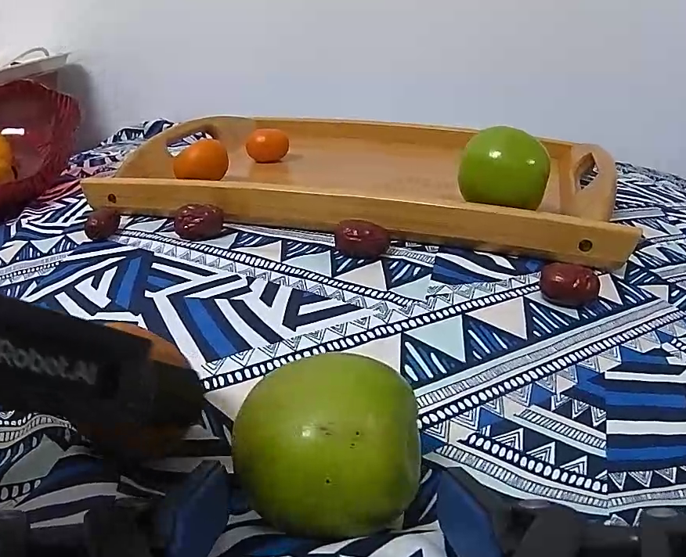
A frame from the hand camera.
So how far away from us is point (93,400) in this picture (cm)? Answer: 10.2 cm from the camera.
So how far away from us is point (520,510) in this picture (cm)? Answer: 9.4 cm from the camera.
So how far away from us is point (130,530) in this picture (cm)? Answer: 8.0 cm from the camera.
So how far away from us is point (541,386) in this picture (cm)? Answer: 22.7 cm from the camera.
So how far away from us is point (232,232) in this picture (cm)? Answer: 36.5 cm from the camera.
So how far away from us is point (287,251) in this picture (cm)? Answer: 33.2 cm from the camera.
